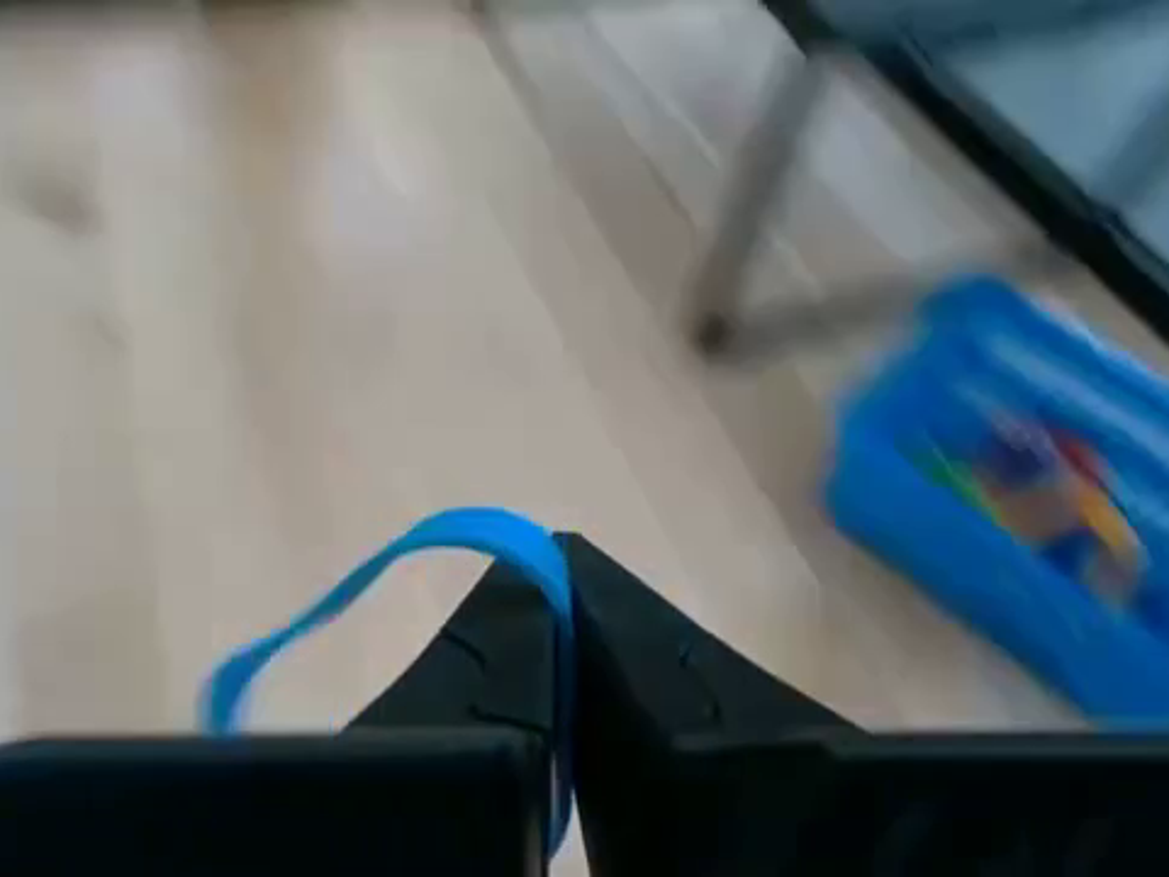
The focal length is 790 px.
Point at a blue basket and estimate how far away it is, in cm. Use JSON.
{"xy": [1153, 661], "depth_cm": 23.6}
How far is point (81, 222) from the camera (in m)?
0.382
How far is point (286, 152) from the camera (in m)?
0.423
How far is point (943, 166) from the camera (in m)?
0.455
